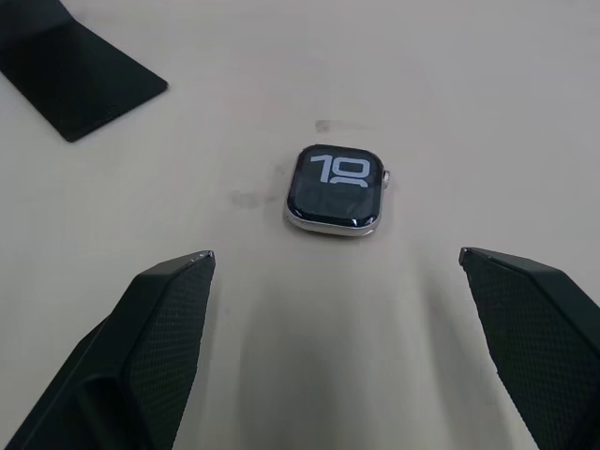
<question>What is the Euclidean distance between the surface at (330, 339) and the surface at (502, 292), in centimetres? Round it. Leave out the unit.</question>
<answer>5</answer>
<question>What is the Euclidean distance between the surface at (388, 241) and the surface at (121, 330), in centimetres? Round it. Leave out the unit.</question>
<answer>9</answer>
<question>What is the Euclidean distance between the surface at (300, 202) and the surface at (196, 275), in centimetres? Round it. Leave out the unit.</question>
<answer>5</answer>
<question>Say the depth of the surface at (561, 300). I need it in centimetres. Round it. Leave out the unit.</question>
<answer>7</answer>
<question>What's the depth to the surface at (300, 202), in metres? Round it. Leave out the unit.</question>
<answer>0.13</answer>
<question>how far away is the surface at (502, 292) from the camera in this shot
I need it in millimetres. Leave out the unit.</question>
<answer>83</answer>
